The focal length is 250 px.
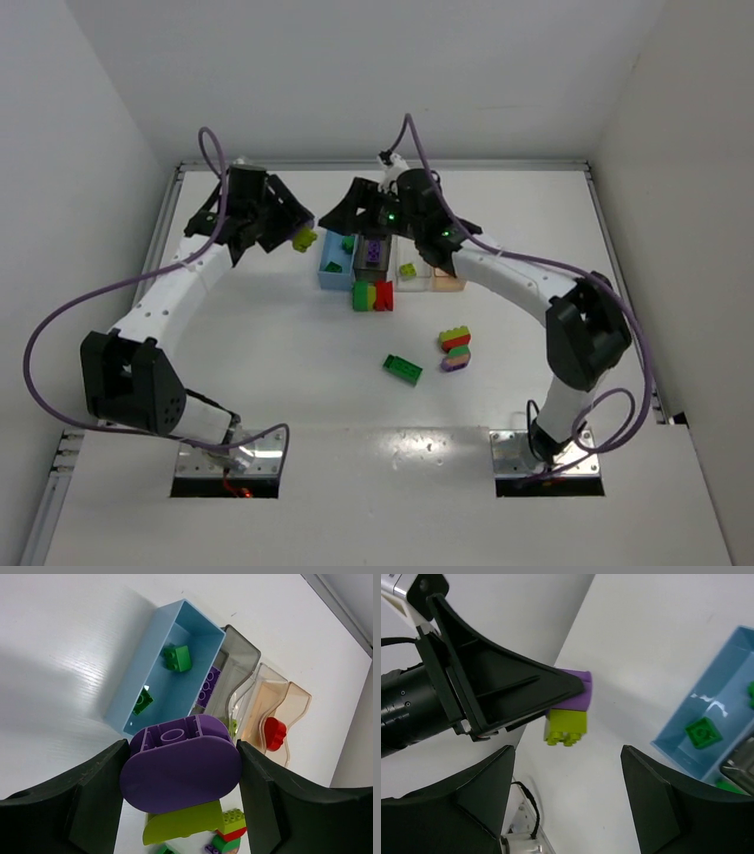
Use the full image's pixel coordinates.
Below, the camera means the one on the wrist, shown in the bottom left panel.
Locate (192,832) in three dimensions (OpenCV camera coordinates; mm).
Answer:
(3, 65, 139)

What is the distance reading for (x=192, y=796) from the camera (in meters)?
0.127

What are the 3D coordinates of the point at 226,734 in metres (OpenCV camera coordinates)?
(0.022, 0.011, 0.141)

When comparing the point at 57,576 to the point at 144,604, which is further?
the point at 144,604

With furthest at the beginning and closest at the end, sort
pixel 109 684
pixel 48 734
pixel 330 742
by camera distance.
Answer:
pixel 330 742
pixel 109 684
pixel 48 734

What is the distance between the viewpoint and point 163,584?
339 millimetres

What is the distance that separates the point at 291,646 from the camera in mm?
513

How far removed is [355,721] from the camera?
2.485 feet

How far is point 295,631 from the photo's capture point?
1.680ft

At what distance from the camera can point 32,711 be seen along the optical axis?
0.284 meters

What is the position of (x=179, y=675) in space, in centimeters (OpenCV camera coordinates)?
(-1.0, -5.5, 36.2)

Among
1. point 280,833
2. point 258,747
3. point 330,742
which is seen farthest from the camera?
point 330,742

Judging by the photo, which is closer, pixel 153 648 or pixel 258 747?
pixel 153 648

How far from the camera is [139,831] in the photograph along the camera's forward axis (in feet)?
1.292

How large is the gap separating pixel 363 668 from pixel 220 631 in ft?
2.024

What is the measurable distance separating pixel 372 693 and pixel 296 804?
2.852 ft

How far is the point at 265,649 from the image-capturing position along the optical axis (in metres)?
0.472

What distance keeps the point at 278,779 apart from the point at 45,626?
29.0 cm

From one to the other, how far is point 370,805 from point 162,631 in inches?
10.97

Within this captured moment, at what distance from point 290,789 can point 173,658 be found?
11.24 inches

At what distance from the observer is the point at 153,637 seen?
0.307 m

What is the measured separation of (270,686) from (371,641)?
50.3 cm
